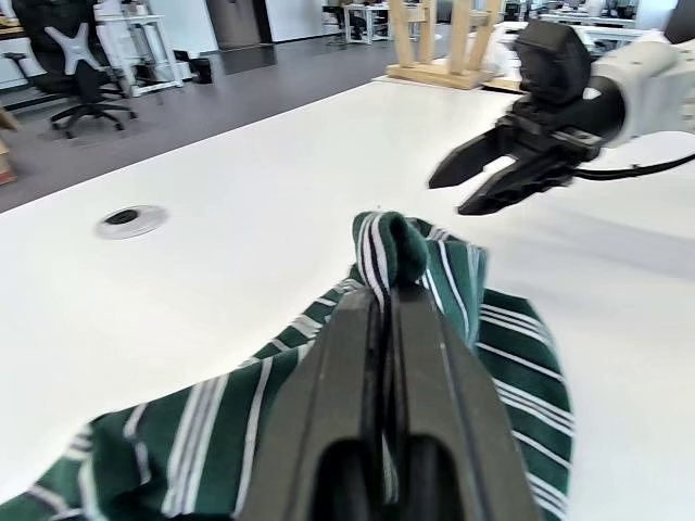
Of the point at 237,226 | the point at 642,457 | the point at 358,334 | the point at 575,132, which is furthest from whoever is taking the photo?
the point at 237,226

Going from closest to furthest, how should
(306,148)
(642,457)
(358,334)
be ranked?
(358,334), (642,457), (306,148)

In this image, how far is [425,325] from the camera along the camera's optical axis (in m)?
0.071

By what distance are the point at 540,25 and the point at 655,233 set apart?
0.241m

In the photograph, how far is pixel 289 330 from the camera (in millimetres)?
241

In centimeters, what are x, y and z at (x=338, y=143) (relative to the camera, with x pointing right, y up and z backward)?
(-3.1, 22.0, -53.9)

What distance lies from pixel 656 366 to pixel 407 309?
241 millimetres

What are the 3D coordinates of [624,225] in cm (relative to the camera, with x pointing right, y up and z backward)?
(27.9, 5.5, -34.3)

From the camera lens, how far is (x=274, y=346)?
0.231m

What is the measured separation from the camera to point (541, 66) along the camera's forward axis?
9.12 inches

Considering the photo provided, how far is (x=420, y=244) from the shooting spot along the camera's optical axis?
0.303ft

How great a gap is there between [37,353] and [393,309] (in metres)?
0.292

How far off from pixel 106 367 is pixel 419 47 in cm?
93.9

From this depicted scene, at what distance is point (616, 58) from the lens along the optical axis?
261mm

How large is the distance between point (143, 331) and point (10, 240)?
0.226 meters

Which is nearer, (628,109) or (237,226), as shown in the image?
(628,109)

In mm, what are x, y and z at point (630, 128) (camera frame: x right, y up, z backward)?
(221, 121, -264)

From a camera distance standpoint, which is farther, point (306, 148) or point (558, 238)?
point (306, 148)

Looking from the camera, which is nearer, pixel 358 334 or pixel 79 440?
pixel 358 334

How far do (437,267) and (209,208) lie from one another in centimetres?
35.0

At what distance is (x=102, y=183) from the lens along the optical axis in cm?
42.7

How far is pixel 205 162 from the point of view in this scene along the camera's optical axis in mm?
479

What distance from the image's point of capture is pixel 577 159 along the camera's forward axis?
0.247m
